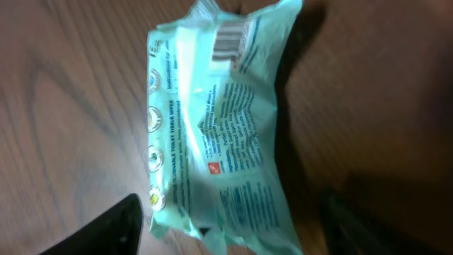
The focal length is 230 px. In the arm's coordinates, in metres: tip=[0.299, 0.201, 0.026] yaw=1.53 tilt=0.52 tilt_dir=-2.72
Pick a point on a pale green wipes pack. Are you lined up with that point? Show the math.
Pale green wipes pack: pixel (217, 199)
Where the gripper would land: (223, 210)
Gap right in the picture ≈ -0.001 m
Gap up in the picture ≈ 0.006 m
Picture right, in the arm's axes = (cos(yaw), sin(yaw)) = (cos(1.53), sin(1.53)) = (0.041, 0.999)
Picture up, in the arm's axes = (-sin(yaw), cos(yaw)) = (-0.999, 0.041)
Move = gap right × picture right + gap up × picture up = -0.001 × (0.041, 0.999) + 0.006 × (-0.999, 0.041) = (-0.006, -0.001) m
New position = tip + move = (0.299, 0.201) + (-0.006, -0.001) = (0.293, 0.200) m
Length of the move = √((-0.006)² + (-0.001)²) = 0.006 m
Lined up (within 0.02 m)? 0.006 < 0.02, so yes
